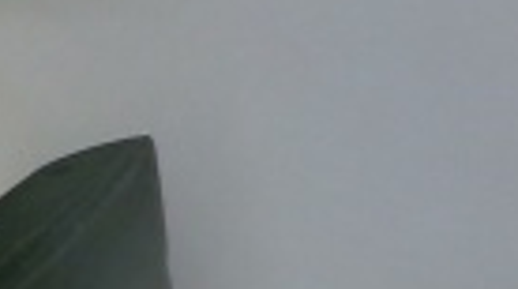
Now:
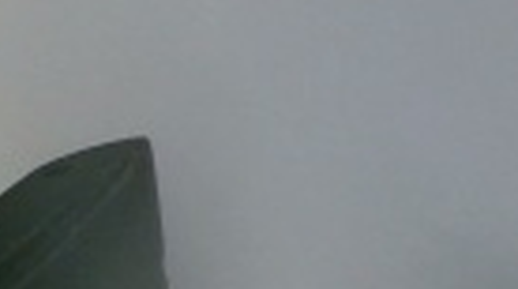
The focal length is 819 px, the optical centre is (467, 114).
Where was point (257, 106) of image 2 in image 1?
[286, 194]
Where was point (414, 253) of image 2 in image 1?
out of view
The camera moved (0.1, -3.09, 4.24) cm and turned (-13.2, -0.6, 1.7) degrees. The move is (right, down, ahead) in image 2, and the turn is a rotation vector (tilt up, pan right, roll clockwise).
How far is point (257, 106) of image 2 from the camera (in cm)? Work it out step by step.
Same point in image 1: (286, 194)
Lens distortion: small
Corrected for the turn = (286, 194) rotated by (13.2, 0.6, -1.7) degrees = (294, 10)
Shift in y = 10 - 106 = -96 px
Pixels from centre = 10 - 114 = -104 px
Depth = (focal length * move down - pixels from centre * move ahead) / shift = (819 * (-3.09) - (-104) * 4.24) / (-96) = (-2530.71 - (-440.96)) / (-96) = -2089.75 / (-96) = 21.8 cm
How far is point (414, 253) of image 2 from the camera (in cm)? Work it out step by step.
Same point in image 1: out of view, so can't triangulate
Depth by eye: about 18.2 cm
